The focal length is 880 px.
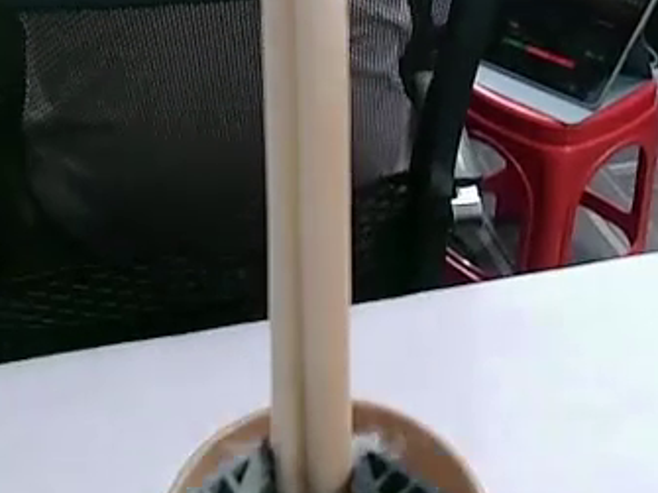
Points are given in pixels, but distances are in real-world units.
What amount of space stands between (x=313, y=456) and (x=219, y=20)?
53.2 cm

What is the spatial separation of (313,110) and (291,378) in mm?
37

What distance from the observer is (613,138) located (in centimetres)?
135.2

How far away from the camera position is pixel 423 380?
1.547 feet

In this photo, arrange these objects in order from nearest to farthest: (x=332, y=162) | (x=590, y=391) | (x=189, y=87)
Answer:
(x=332, y=162), (x=590, y=391), (x=189, y=87)

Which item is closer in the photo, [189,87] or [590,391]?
[590,391]

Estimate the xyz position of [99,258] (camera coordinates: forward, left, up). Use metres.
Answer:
(0.796, 0.205, -0.011)

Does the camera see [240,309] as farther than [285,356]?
Yes

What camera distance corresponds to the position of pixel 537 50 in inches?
56.71

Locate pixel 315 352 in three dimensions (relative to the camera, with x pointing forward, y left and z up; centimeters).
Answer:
(12.4, 0.2, -1.5)

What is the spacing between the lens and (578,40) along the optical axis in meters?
1.389

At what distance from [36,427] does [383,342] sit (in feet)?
0.633

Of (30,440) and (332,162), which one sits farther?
(30,440)

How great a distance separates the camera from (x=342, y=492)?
0.129 metres

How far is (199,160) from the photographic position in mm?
712

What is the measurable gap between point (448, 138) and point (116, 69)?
258 millimetres

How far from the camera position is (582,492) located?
0.407 metres

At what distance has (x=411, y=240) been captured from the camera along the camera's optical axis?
0.797 m

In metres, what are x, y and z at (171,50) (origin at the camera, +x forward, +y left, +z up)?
(0.640, 0.111, 0.138)

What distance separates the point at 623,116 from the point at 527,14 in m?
0.246

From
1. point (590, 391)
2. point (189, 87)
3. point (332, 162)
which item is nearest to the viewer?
point (332, 162)

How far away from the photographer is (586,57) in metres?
1.378

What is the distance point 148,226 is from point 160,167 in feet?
0.226
